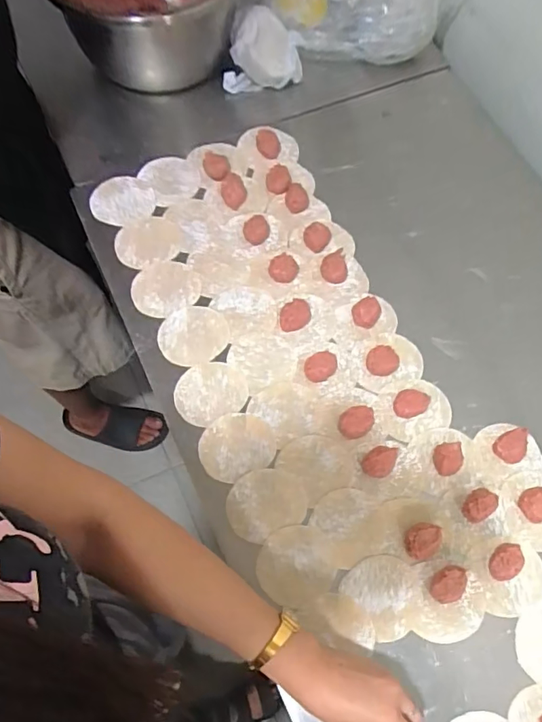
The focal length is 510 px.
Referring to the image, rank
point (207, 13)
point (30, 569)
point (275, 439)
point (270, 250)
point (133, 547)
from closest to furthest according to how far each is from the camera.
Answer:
point (30, 569), point (133, 547), point (275, 439), point (270, 250), point (207, 13)

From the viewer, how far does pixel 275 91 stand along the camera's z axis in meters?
0.844

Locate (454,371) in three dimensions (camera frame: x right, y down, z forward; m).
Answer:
(0.223, 0.020, 0.616)

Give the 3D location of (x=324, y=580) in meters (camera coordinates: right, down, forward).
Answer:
(0.056, 0.229, 0.486)

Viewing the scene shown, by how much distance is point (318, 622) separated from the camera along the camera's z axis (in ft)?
1.527

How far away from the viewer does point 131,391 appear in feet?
4.986

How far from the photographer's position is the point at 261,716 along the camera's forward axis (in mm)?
1005

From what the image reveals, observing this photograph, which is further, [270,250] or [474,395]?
[270,250]

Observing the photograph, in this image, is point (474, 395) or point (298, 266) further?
point (298, 266)

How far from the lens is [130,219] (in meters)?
0.731

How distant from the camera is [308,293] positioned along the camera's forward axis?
2.197 ft

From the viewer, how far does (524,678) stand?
434 mm

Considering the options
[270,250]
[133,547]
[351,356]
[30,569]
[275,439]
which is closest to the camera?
[30,569]

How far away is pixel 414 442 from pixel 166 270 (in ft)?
1.237

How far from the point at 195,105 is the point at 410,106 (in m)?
0.320

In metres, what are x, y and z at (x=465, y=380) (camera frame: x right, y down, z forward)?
(0.232, 0.031, 0.606)

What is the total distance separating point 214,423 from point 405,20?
63.3 cm

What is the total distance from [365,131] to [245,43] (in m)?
0.201

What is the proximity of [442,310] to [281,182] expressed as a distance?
0.901ft

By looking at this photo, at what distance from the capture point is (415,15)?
0.815 metres

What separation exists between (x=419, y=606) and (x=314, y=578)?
110 mm

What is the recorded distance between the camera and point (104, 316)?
1.077 m

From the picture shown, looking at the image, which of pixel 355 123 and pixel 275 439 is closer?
pixel 275 439
